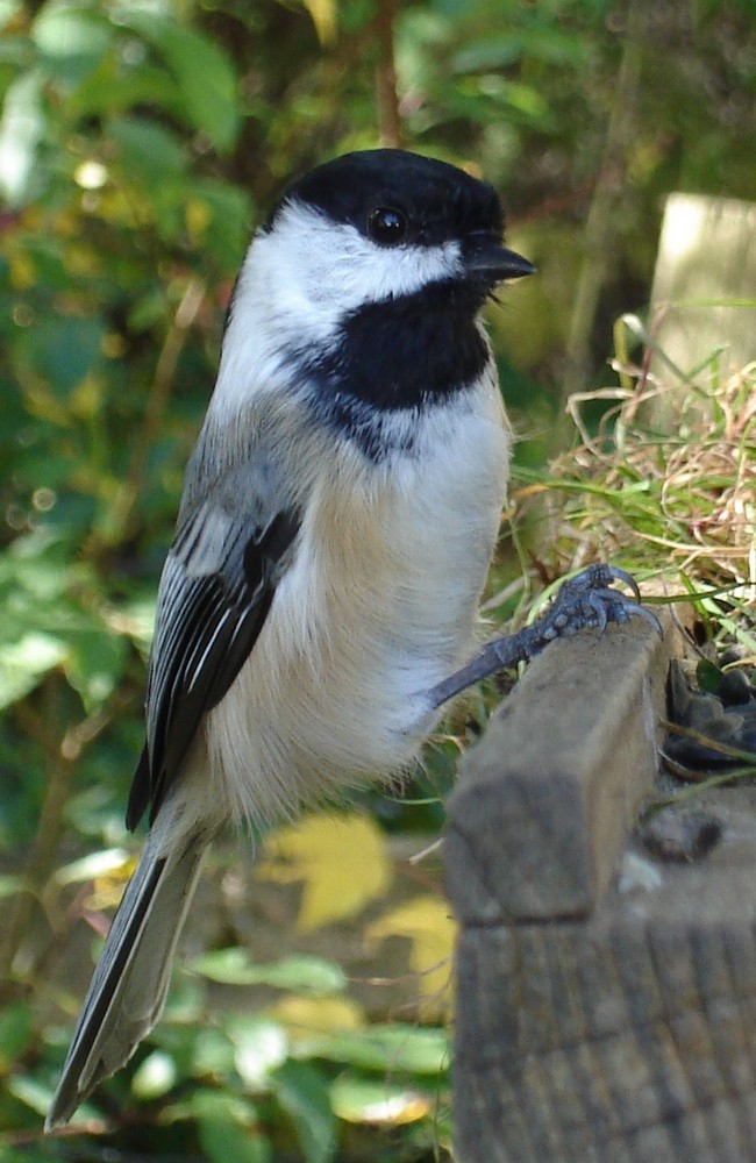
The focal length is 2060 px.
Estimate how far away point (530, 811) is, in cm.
15.8
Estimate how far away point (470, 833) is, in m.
0.16
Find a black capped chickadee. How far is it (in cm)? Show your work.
Location: (319, 541)
Opposite edges: (61, 1120), (444, 164)
Size in pixels = sqrt((444 - 61)^2 + (1120 - 164)^2) = 1030 px
True size ≈ 12.4 cm
Distance = focal length * true size / size in pixels = 2060 * 12.4 / 1030 = 24.8 cm
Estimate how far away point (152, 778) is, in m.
0.27
